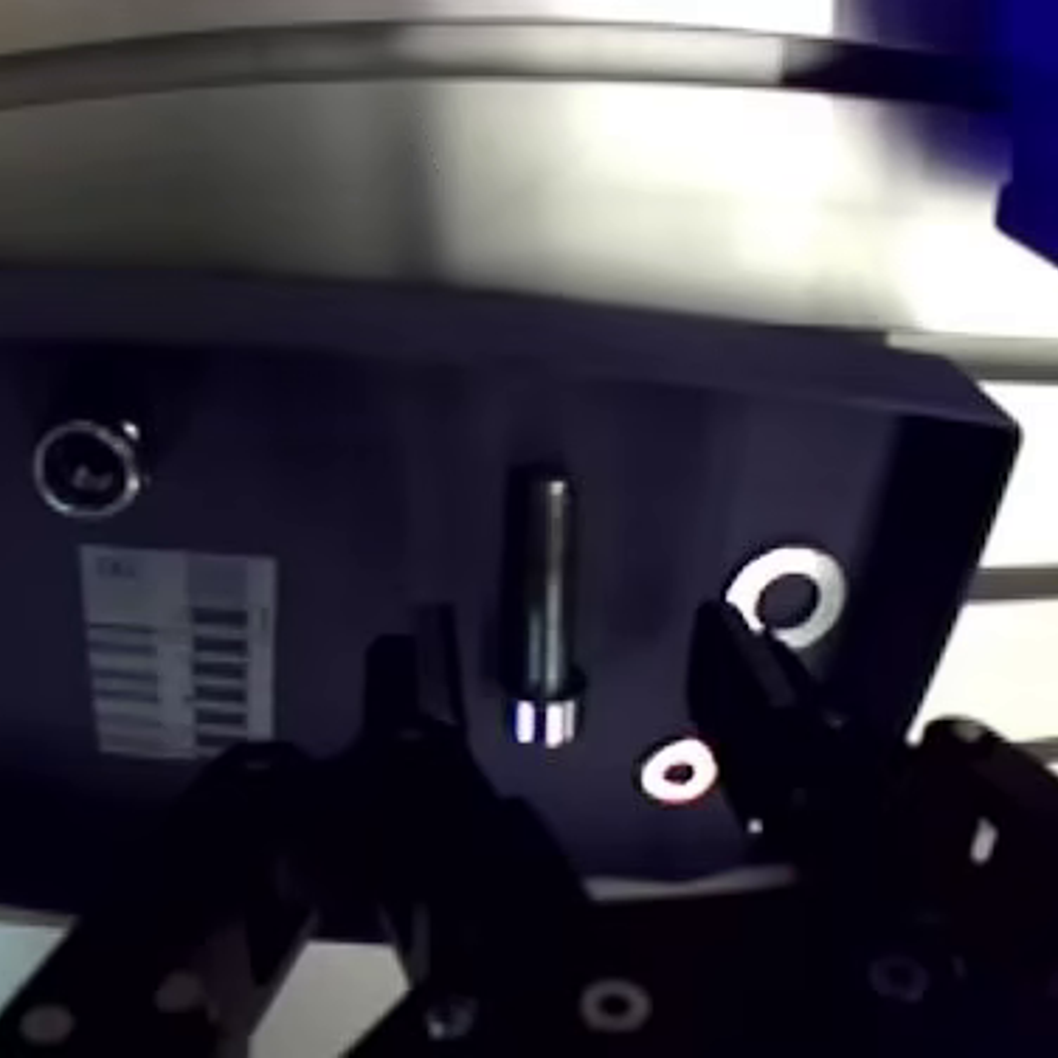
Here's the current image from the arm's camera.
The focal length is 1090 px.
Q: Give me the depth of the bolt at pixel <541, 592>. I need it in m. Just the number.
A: 0.181
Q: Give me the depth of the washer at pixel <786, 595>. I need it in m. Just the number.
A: 0.192
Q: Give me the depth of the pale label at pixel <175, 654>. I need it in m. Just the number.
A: 0.201
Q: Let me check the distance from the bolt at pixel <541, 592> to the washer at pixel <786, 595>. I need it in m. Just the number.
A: 0.049
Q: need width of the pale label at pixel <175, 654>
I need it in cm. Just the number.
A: 3.6
